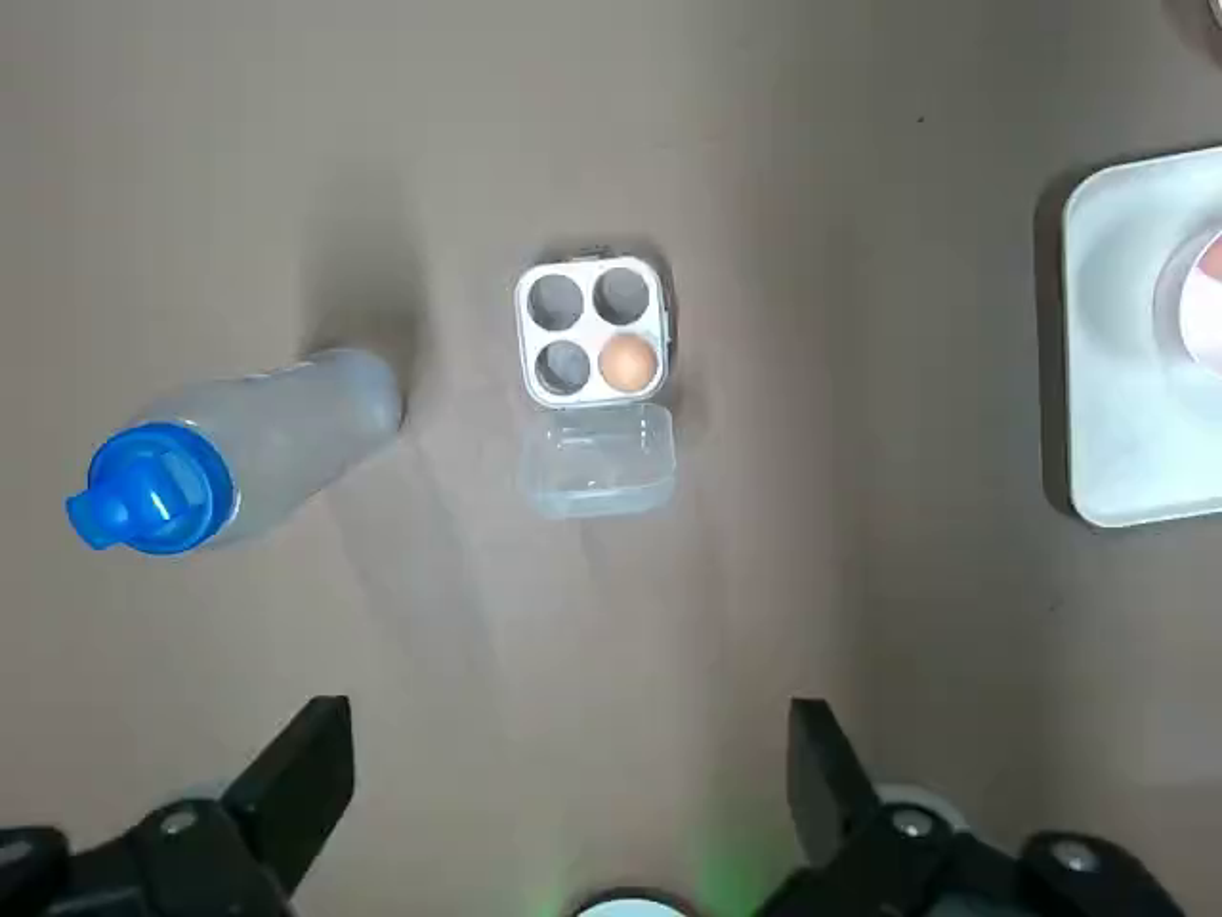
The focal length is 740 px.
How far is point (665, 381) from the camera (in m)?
0.562
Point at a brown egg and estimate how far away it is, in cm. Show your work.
Position in the image: (631, 358)
Edges: (608, 383), (649, 342)
Apparent size = √((649 − 608)² + (383 − 342)²) = 58 px
Actual size ≈ 3.9 cm
Distance from the camera = focal length × actual size / apparent size = 740 × 3.9 / 58 = 49.8 cm
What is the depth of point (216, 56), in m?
0.516
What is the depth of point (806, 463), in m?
0.574
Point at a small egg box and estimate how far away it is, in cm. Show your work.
Position in the image: (579, 304)
Edges: (520, 339), (668, 324)
Apparent size = √((668 − 520)² + (339 − 324)²) = 149 px
Actual size ≈ 10.5 cm
Distance from the camera = focal length × actual size / apparent size = 740 × 10.5 / 149 = 52.1 cm
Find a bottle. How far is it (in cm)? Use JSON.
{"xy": [222, 457], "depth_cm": 35.9}
